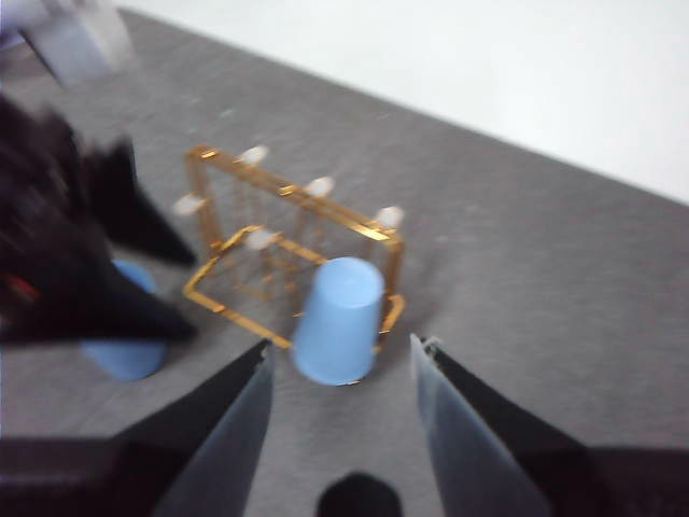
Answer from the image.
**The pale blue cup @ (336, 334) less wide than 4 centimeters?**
nope

